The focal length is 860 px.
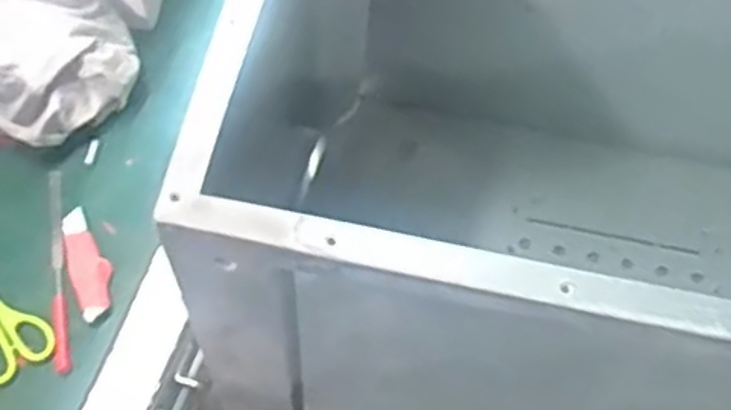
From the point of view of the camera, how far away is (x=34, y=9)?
27.29 inches

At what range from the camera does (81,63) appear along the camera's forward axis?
0.71m

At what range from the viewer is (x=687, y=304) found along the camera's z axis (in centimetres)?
34.4

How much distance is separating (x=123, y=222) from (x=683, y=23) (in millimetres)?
457

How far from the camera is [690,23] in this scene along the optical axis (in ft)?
2.15

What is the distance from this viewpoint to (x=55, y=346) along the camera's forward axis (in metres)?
0.64

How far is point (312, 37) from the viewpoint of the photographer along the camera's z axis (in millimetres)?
555

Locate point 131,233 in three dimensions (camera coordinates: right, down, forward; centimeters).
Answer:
(-18.9, 2.4, 69.3)

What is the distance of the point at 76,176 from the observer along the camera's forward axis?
2.349 ft

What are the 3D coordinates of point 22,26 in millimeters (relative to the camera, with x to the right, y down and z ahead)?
(-274, -141, 694)

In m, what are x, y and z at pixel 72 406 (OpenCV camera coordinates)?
(-0.215, 0.148, 0.619)

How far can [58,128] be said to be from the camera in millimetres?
715

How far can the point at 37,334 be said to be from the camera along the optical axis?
0.66 m
